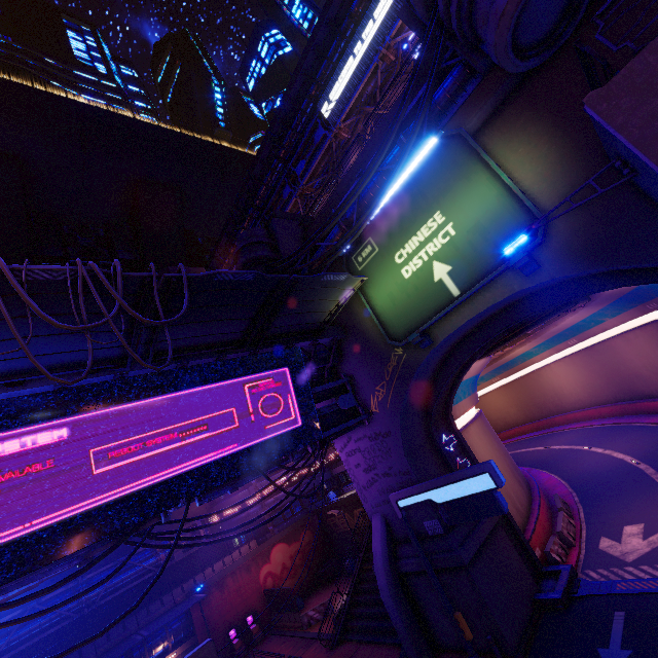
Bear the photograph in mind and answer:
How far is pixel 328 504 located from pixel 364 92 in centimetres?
4312

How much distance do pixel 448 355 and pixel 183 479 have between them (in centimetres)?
1305

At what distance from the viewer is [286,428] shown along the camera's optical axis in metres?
13.9

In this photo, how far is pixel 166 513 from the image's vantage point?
10.3 metres

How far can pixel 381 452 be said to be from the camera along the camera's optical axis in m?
17.4

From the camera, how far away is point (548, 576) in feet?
54.3

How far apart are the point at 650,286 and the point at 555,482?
1702cm

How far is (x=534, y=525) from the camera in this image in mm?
19359

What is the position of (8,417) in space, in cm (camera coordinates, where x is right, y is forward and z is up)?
(-834, 856, -231)

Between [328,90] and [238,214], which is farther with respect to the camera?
[238,214]

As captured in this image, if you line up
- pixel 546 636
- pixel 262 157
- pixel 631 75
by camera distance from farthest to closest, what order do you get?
pixel 262 157
pixel 546 636
pixel 631 75

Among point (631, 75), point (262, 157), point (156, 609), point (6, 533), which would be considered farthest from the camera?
point (262, 157)

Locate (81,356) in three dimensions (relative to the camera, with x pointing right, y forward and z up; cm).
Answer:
(-735, 978, -81)

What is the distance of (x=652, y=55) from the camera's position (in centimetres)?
568

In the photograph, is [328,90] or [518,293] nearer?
[518,293]

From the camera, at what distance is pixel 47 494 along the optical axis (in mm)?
8664

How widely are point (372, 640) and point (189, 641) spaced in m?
16.0

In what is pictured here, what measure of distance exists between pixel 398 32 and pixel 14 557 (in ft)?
139

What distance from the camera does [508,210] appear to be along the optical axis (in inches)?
451

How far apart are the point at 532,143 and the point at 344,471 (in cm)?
3691

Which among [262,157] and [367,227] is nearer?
[367,227]

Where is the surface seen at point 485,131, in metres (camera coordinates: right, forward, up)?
(5.85, 12.28, 7.39)

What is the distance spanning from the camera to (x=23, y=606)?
3422 cm
